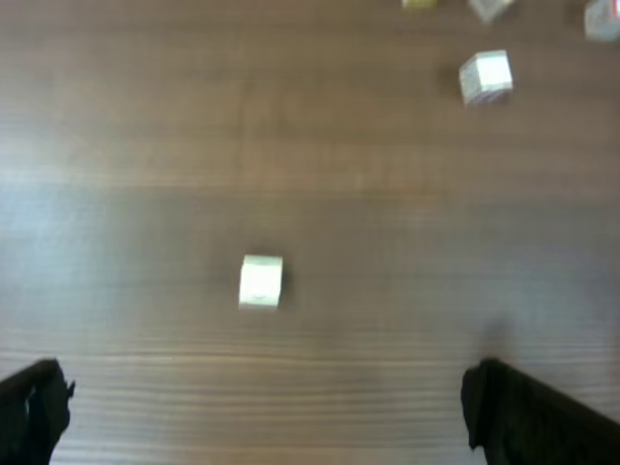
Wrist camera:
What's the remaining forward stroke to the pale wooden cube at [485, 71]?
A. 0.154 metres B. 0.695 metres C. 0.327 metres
C. 0.327 metres
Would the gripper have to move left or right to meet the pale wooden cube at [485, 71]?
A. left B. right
B. right
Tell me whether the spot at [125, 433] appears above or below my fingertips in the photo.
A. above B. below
B. below
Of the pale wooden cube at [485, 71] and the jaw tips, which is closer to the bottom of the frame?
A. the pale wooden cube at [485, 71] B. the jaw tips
B. the jaw tips
